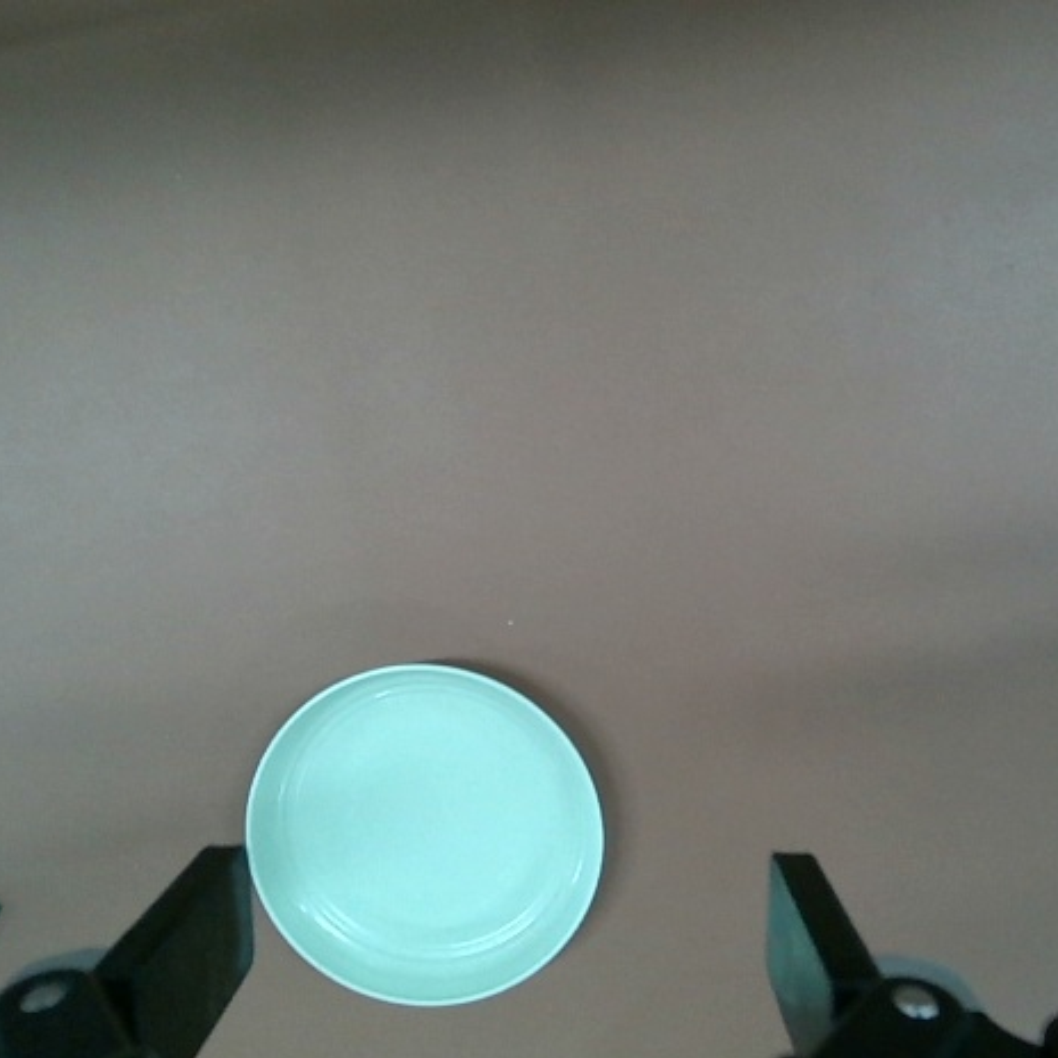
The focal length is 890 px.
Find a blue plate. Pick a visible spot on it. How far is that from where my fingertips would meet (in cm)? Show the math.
Where the fingertips would meet: pixel (517, 872), depth ≈ 16.4 cm
Blue plate: pixel (425, 837), depth ≈ 51.0 cm
Forward = object depth − fingertip depth = 51.0 − 16.4 = 34.6 cm
Right of the fingertips ≈ -7.6 cm
Down from the fingertips ≈ 10.7 cm
Total distance = √(forward² + right² + down²) = √(34.6² + (-7.6)² + 10.7²) = 37.0 cm
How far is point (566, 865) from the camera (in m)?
0.502
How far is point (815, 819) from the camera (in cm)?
50.3
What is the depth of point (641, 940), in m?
0.516
